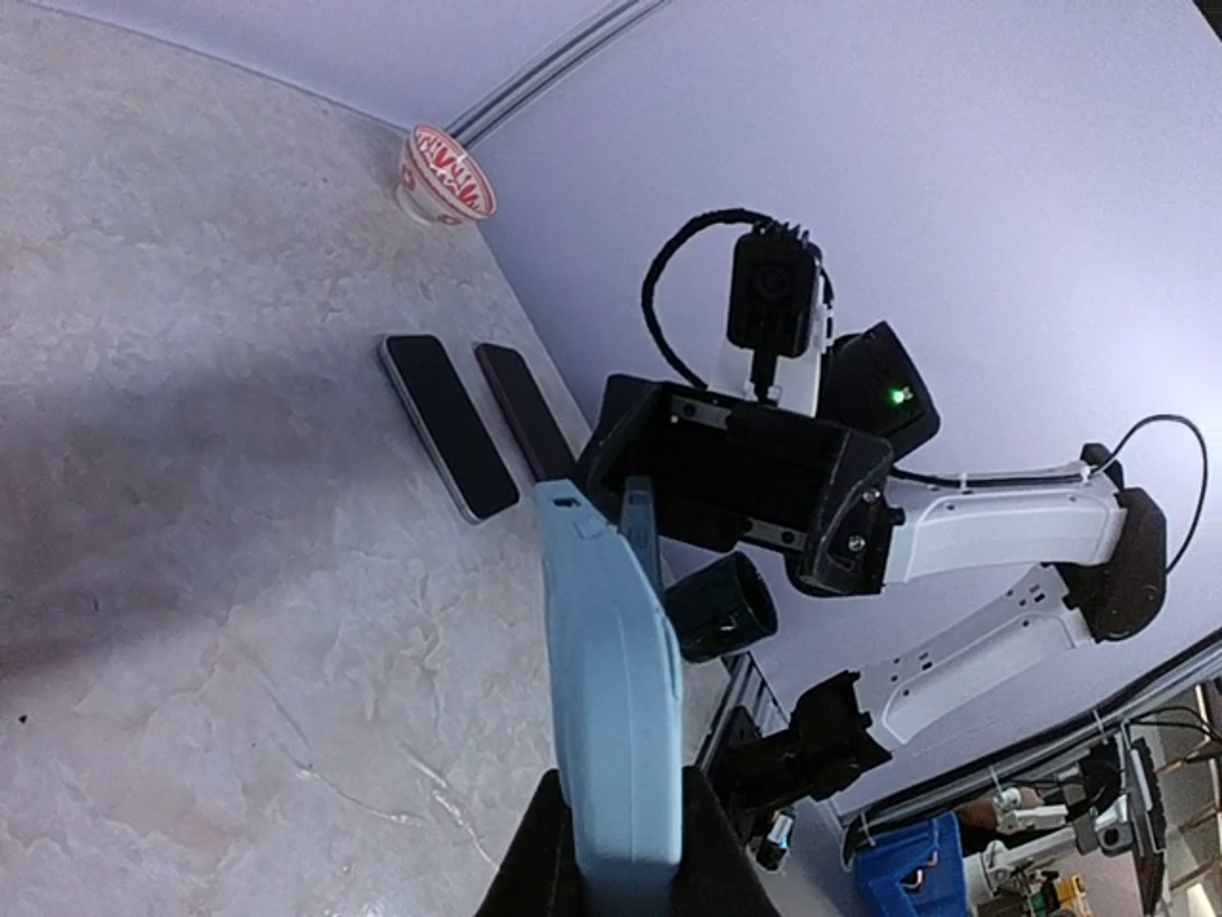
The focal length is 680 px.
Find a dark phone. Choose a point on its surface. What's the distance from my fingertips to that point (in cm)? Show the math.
Where the fingertips would meet: at (621, 793), depth ≈ 9.4 cm
Dark phone: at (449, 426), depth ≈ 46.8 cm
Forward = object depth - fingertip depth = 46.8 - 9.4 = 37.4 cm
Right of the fingertips ≈ -11.7 cm
Down from the fingertips ≈ -7.4 cm
Total distance = √(forward² + right² + down²) = √(37.4² + (-11.7)² + (-7.4)²) = 39.9 cm
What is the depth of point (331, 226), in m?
0.47
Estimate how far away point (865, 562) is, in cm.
35.5
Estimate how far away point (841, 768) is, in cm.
50.5
